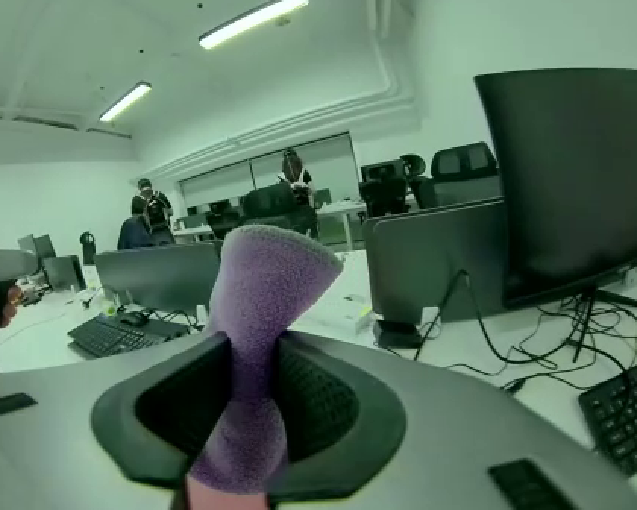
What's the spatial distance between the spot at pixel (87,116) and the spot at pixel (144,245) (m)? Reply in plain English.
Roughly 3.66 m in a straight line.

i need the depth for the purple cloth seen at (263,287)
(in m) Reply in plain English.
Roughly 0.10 m.

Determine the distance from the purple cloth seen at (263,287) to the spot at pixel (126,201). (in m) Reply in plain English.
Approximately 5.17 m.

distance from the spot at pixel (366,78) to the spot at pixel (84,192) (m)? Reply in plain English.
Around 5.05 m.

